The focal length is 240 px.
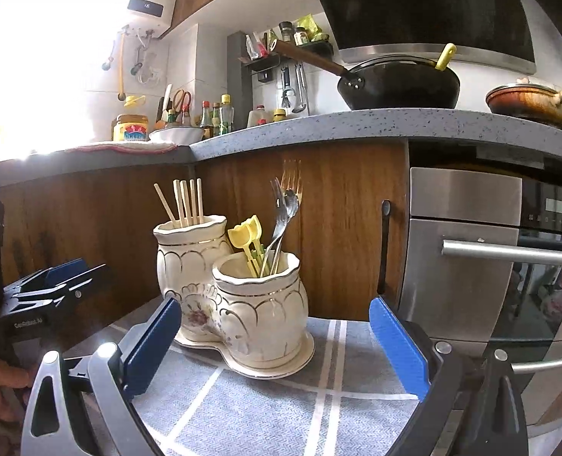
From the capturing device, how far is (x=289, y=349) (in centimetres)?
19.5

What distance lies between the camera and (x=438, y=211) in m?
0.293

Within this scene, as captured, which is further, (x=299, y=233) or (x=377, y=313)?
(x=299, y=233)

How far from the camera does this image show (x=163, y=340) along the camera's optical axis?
0.085 meters

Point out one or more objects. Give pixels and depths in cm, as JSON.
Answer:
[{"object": "shorter pot", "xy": [264, 309], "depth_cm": 17.9}, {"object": "cream ceramic holder", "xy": [238, 305], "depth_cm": 17.9}, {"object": "small yellow plastic picks", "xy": [247, 236], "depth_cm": 24.2}, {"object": "metal forks", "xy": [282, 211], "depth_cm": 23.9}, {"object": "grey checked cloth", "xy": [268, 416], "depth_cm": 15.6}]

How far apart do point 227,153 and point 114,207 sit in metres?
0.254

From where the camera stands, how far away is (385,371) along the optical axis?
0.194 m

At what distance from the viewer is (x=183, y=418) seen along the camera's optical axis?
0.146 m

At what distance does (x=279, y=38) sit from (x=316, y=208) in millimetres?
891

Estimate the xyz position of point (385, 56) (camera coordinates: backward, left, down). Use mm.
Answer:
(-384, -237, -387)

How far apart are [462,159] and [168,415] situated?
50.5 cm

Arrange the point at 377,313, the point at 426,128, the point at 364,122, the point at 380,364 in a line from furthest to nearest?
the point at 364,122, the point at 426,128, the point at 380,364, the point at 377,313

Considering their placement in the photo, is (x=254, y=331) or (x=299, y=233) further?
(x=299, y=233)

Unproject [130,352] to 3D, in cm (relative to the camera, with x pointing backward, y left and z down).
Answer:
(-6.3, 5.4, 4.5)

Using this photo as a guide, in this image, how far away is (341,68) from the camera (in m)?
0.428

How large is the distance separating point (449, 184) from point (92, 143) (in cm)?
59.1

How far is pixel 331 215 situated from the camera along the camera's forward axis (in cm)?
38.7

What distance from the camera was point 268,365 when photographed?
0.631 ft
